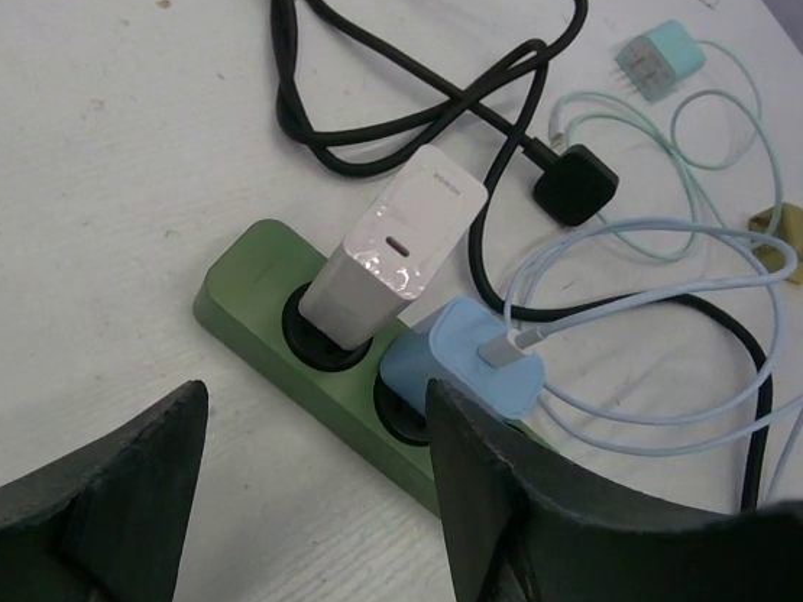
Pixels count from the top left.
Which way, and how far, should the hand shift sideways to be centered on the green power strip at (258,277)? Estimate: 26 mm to the left.
How far apart are the jaw tips and the blue charger at (463,366)? Something like 55 mm.
how far is the green power strip at (258,277) in front of gripper along the direction its pointing About 68 mm.
Looking down the gripper's axis, how far ahead of the tips is the white charger at (391,246)? Close to 42 mm.
